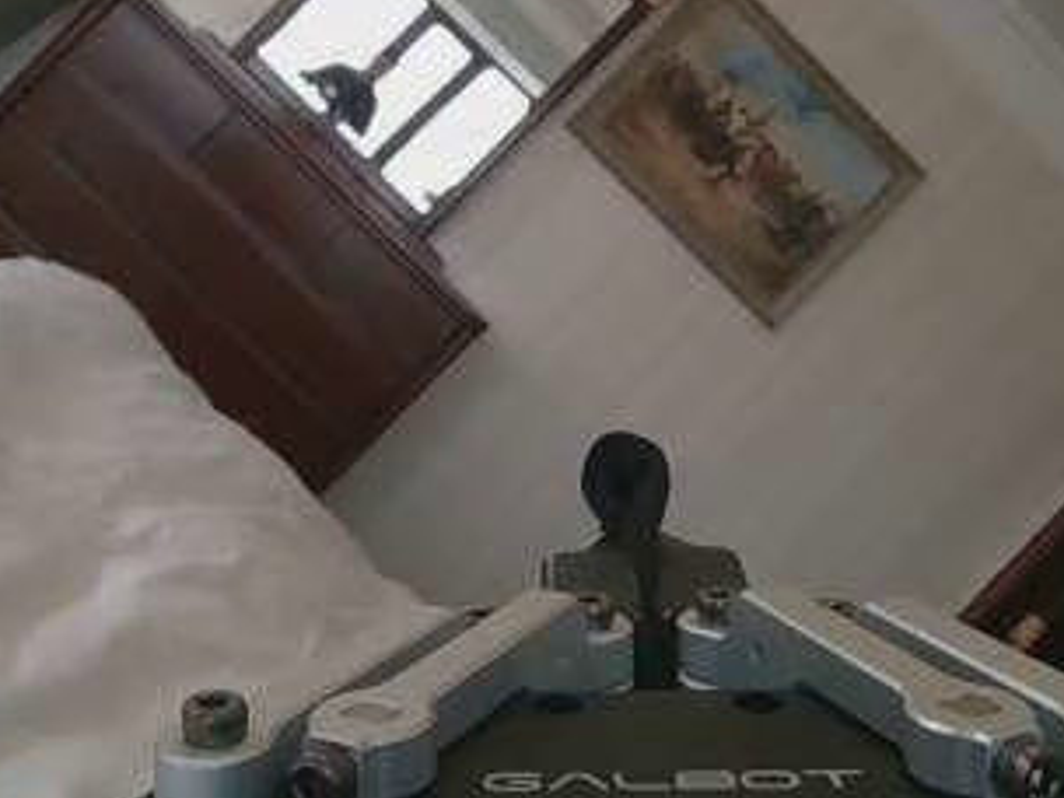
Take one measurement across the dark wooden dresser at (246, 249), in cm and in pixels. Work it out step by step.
True span ≈ 111.9 cm
Opposite edges: (28, 70), (418, 390)
Span in the image = √((418 - 28)² + (390 - 70)²) = 504 px
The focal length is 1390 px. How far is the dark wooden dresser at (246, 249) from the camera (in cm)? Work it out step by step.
Depth = focal length × true span / span in the image = 1390 × 111.9 / 504 = 308.6 cm
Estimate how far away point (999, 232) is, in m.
3.80
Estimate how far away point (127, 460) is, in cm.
126.9
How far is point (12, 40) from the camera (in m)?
3.18
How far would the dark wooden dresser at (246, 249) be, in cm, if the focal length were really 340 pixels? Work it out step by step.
Depth = focal length × true span / span in the image = 340 × 111.9 / 504 = 75.5 cm
